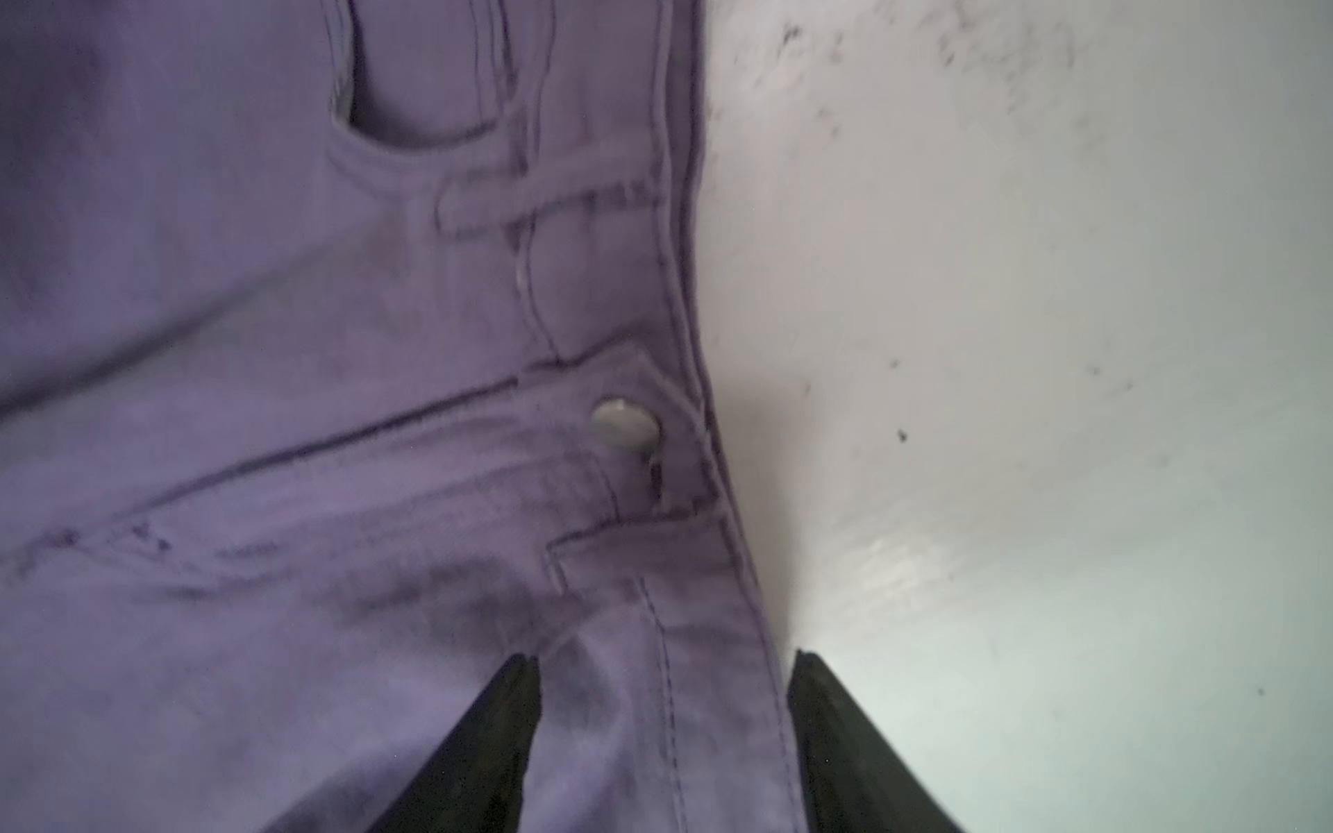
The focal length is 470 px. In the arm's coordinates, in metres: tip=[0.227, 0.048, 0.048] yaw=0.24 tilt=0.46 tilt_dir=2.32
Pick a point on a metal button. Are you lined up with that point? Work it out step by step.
Metal button: at (625, 424)
Going straight down, the gripper lands at: (694, 604)
Gap right in the picture ≈ -0.019 m
Gap up in the picture ≈ 0.046 m
Picture right, in the arm's axes = (cos(yaw), sin(yaw)) = (cos(0.24), sin(0.24)) = (0.971, 0.238)
Picture up, in the arm's axes = (-sin(yaw), cos(yaw)) = (-0.238, 0.971)
Move = gap right × picture right + gap up × picture up = -0.019 × (0.971, 0.238) + 0.046 × (-0.238, 0.971) = (-0.029, 0.040) m
Target = tip + move = (0.227, 0.048) + (-0.029, 0.040) = (0.198, 0.088) m
Length of the move = √((-0.029)² + 0.040²) = 0.049 m
Lined up (within 0.02 m)? 0.049 ≥ 0.02, so no
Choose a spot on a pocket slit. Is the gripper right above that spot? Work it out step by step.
Pocket slit: at (412, 130)
Going straight down, the gripper lands at: (694, 604)
Gap right in the picture ≈ -0.075 m
Gap up in the picture ≈ 0.118 m
Picture right, in the arm's axes = (cos(yaw), sin(yaw)) = (cos(0.24), sin(0.24)) = (0.971, 0.238)
Picture up, in the arm's axes = (-sin(yaw), cos(yaw)) = (-0.238, 0.971)
Move = gap right × picture right + gap up × picture up = -0.075 × (0.971, 0.238) + 0.118 × (-0.238, 0.971) = (-0.101, 0.097) m
Target = tip + move = (0.227, 0.048) + (-0.101, 0.097) = (0.126, 0.145) m
Length of the move = √((-0.101)² + 0.097²) = 0.140 m
Lined up (within 0.02 m)? 0.140 ≥ 0.02, so no
